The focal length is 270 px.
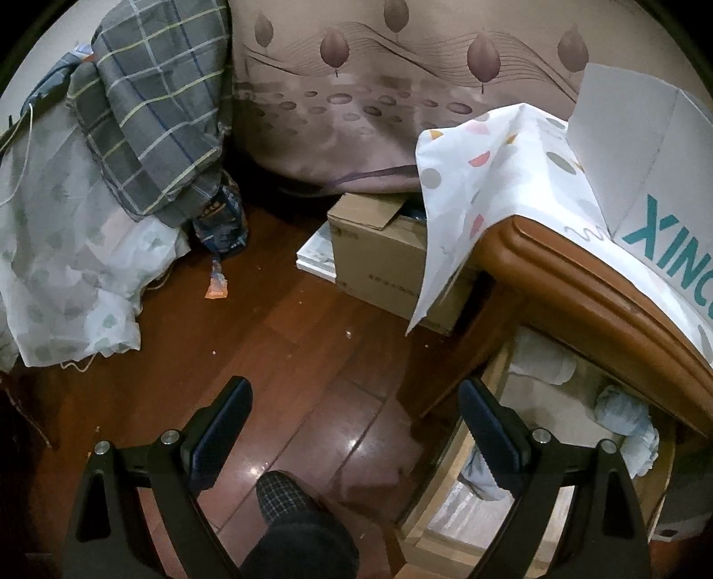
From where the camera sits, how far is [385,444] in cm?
47.7

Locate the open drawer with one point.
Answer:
(450,450)

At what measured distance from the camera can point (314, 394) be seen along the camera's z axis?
53.8cm

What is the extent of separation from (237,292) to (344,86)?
56.4cm

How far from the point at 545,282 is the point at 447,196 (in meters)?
0.286

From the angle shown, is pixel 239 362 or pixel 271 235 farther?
pixel 271 235

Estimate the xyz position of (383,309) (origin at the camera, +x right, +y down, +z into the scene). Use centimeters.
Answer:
(6.6, 1.8, 64.8)

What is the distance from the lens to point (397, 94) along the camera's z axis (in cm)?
38.1

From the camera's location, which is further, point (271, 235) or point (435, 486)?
point (271, 235)

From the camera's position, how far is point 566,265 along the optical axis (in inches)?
4.06

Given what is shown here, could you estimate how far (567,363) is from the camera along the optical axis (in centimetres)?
24.1

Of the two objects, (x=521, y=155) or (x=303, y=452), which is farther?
(x=303, y=452)

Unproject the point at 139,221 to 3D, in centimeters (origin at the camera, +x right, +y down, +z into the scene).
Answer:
(-60.5, -22.8, 57.1)

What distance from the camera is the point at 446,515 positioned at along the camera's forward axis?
0.206 metres

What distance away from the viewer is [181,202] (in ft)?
1.776

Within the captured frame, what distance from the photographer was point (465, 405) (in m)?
0.099

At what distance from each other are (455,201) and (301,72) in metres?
0.408

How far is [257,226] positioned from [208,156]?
1.111 feet
